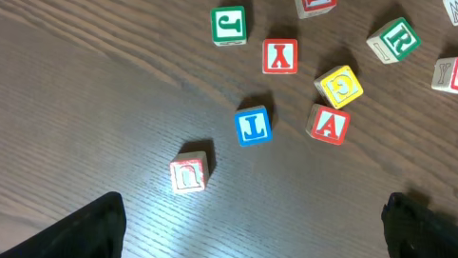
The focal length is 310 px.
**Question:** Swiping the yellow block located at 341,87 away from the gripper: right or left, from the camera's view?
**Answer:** Right.

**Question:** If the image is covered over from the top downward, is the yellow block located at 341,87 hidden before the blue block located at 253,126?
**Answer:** Yes.

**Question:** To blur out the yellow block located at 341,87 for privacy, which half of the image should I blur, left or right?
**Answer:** Right.

